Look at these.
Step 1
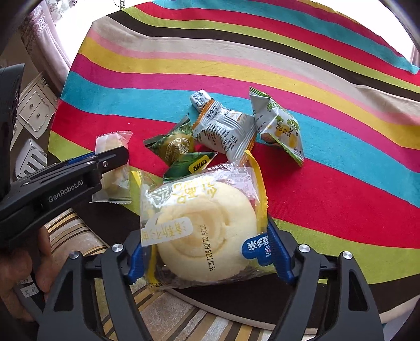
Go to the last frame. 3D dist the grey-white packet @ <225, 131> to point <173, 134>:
4.4cm
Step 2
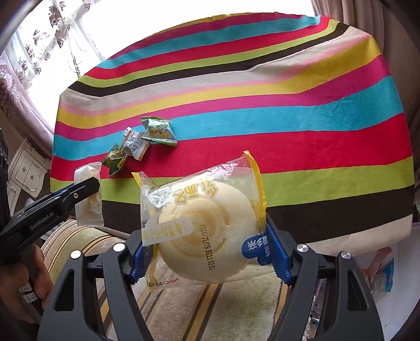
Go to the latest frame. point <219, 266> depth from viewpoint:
7.8cm
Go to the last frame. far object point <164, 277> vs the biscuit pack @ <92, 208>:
The biscuit pack @ <92, 208>
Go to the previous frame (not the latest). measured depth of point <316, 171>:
13.6cm
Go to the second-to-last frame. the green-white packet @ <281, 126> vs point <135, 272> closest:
Point <135, 272>
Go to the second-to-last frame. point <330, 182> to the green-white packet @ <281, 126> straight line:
7.7cm
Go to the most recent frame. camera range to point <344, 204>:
14.0cm
